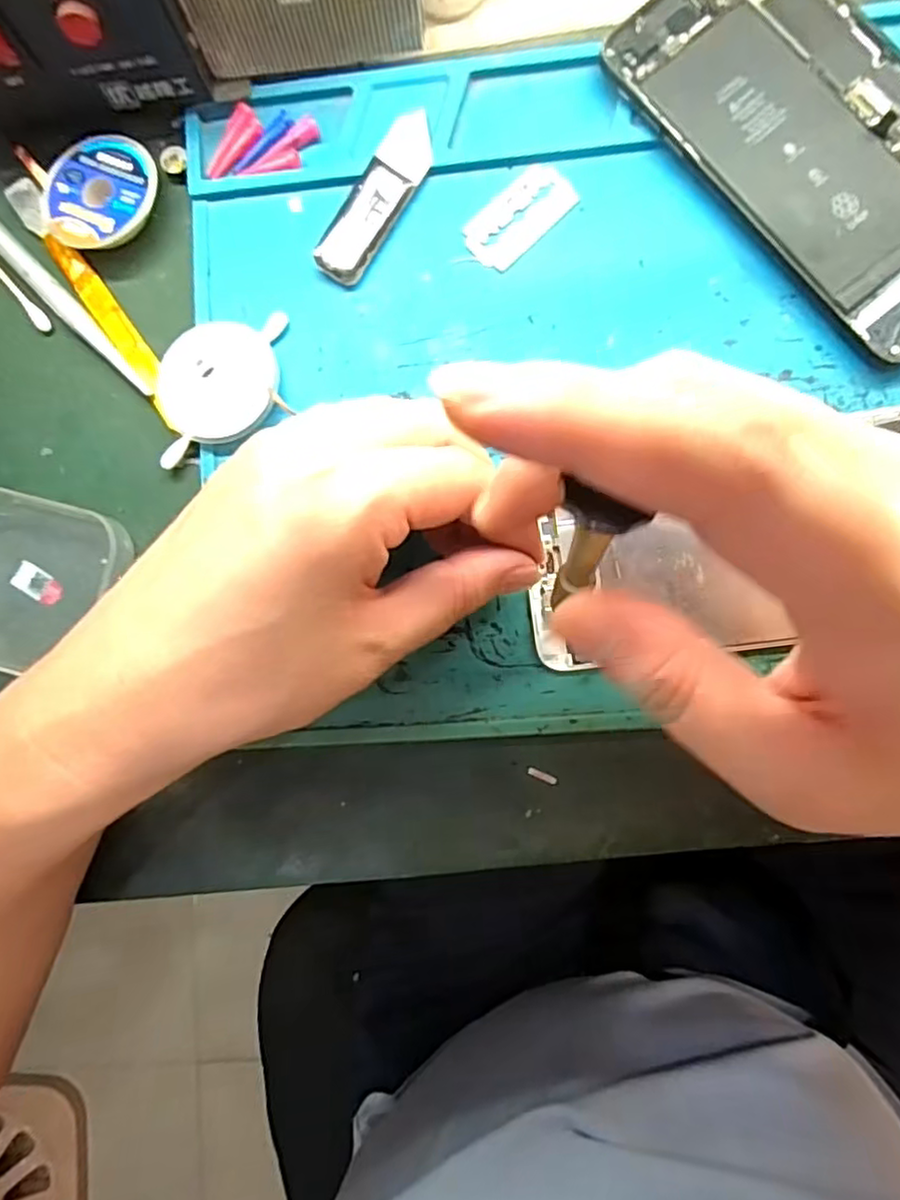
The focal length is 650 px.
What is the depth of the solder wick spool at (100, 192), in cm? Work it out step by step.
Opposite edges: (42, 191), (158, 191)
Real size across the line of sight ≈ 4.4 cm
Size in the image = 158 − 42 = 116 px
Distance from the camera = focal length × real size ÷ size in the image = 650 × 4.4 ÷ 116 = 24.7 cm
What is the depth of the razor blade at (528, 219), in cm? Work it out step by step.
Opposite edges: (474, 259), (563, 175)
Real size across the line of sight ≈ 4.4 cm
Size in the image = √((563 − 474)² + (259 − 175)²) = 122 px
Distance from the camera = focal length × real size ÷ size in the image = 650 × 4.4 ÷ 122 = 23.4 cm
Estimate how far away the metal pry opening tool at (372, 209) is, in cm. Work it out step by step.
Opposite edges: (428, 122), (326, 276)
Real size across the line of sight ≈ 6.8 cm
Size in the image = √((428 − 326)² + (276 − 122)²) = 185 px
Distance from the camera = focal length × real size ÷ size in the image = 650 × 6.8 ÷ 185 = 23.9 cm
